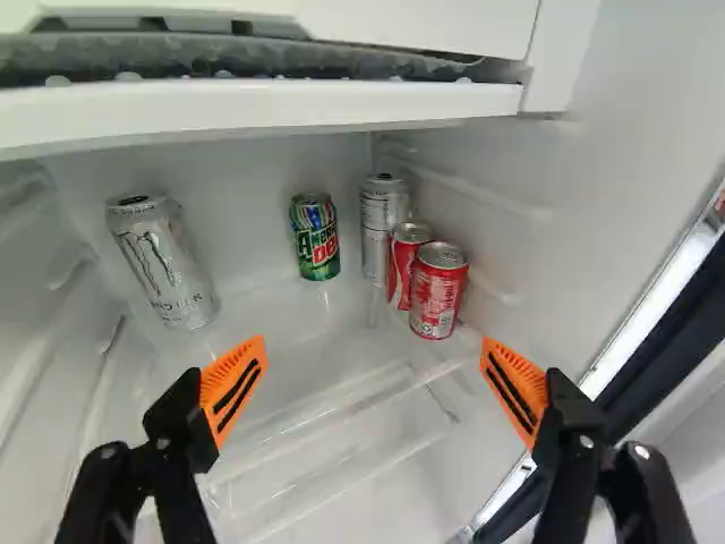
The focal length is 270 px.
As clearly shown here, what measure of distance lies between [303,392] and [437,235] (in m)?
0.334

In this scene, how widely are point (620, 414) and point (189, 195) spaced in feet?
1.591

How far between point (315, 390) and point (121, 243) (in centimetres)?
33.1

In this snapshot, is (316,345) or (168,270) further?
(316,345)

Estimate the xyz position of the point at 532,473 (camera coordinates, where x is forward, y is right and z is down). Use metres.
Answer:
(0.314, 0.186, 0.221)

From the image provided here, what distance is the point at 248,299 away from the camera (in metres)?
0.419

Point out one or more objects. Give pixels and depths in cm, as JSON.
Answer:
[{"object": "tall silver can", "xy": [383, 227], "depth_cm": 34.6}, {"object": "green can", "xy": [316, 238], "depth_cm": 36.9}, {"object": "larger silver can", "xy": [164, 264], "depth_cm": 27.6}, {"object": "white ledge", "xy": [262, 104], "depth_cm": 10.6}]

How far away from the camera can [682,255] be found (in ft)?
0.506

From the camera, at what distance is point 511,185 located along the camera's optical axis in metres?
0.232

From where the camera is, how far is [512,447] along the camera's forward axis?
1.062 feet

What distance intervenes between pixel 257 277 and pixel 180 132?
331 millimetres

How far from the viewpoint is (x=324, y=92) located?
11.2 cm

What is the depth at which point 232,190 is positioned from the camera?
0.345 meters

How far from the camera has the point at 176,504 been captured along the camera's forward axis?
83 millimetres

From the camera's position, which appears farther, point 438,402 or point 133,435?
point 438,402

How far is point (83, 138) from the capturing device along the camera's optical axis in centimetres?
8.9

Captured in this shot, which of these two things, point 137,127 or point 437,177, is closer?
point 137,127

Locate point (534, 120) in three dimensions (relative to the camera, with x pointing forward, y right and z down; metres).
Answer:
(0.201, 0.121, -0.125)
